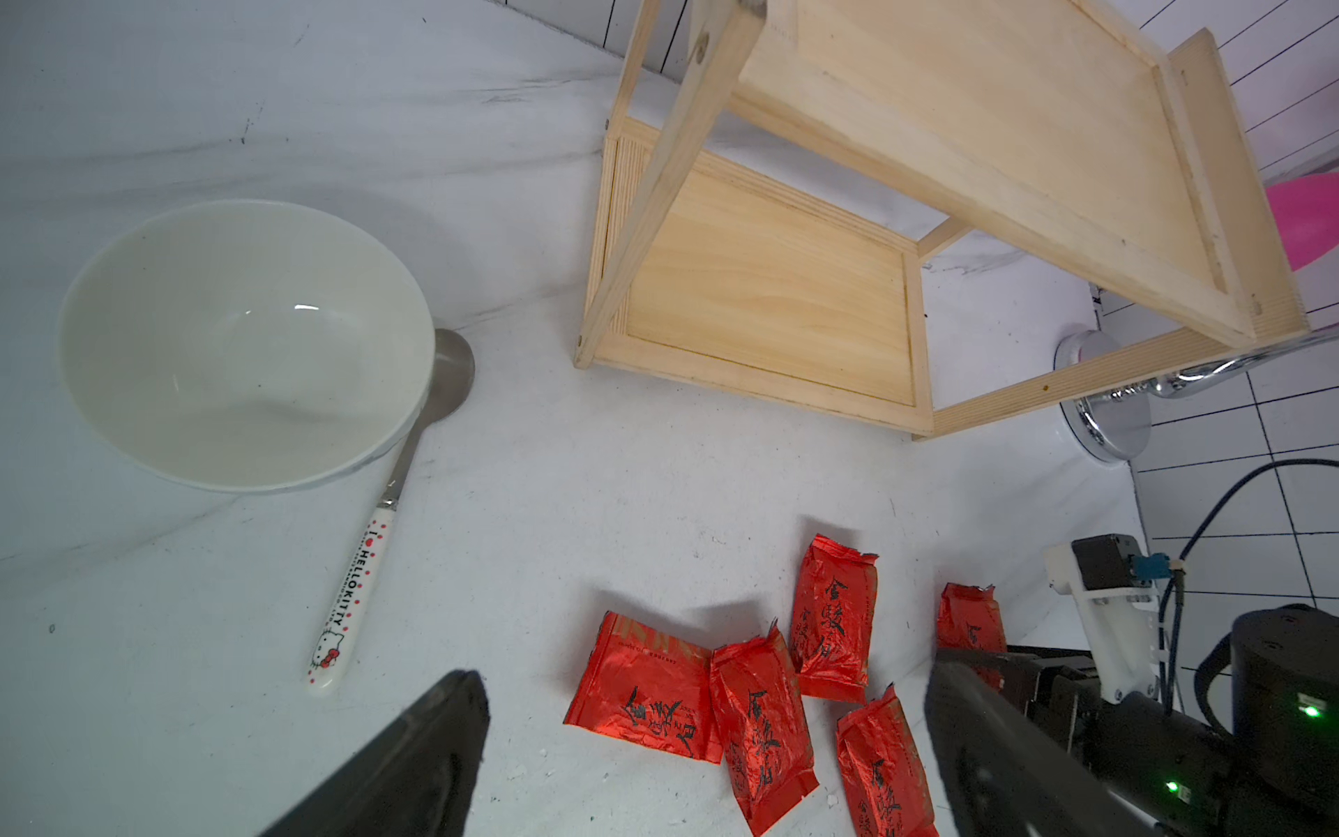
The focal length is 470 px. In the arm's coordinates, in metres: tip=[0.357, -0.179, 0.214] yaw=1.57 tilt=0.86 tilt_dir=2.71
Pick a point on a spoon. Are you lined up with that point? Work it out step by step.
Spoon: at (363, 572)
Spot straight below the gripper: (539, 611)
Error right in the image ≈ -0.087 m
Error up in the image ≈ 0.021 m
Image right, in the arm's axes = (cos(yaw), sin(yaw)) = (cos(1.57), sin(1.57)) = (0.001, 1.000)
Image up, in the arm's axes = (-sin(yaw), cos(yaw)) = (-1.000, 0.001)
Move = error right · image right + error up · image up = -0.087 · (0.001, 1.000) + 0.021 · (-1.000, 0.001) = (-0.021, -0.087) m
New position = tip + move = (0.357, -0.179) + (-0.021, -0.087) = (0.336, -0.266) m
Distance to move = √((-0.021)² + (-0.087)²) = 0.089 m
Lined up (within 0.02 m)? 0.089 ≥ 0.02, so no
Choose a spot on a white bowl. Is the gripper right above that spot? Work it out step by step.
White bowl: at (240, 340)
Spot straight below the gripper: (539, 611)
Error right in the image ≈ -0.155 m
Error up in the image ≈ 0.124 m
Image right, in the arm's axes = (cos(yaw), sin(yaw)) = (cos(1.57), sin(1.57)) = (0.001, 1.000)
Image up, in the arm's axes = (-sin(yaw), cos(yaw)) = (-1.000, 0.001)
Move = error right · image right + error up · image up = -0.155 · (0.001, 1.000) + 0.124 · (-1.000, 0.001) = (-0.124, -0.155) m
New position = tip + move = (0.357, -0.179) + (-0.124, -0.155) = (0.233, -0.334) m
Distance to move = √((-0.124)² + (-0.155)²) = 0.198 m
Lined up (within 0.02 m)? 0.198 ≥ 0.02, so no
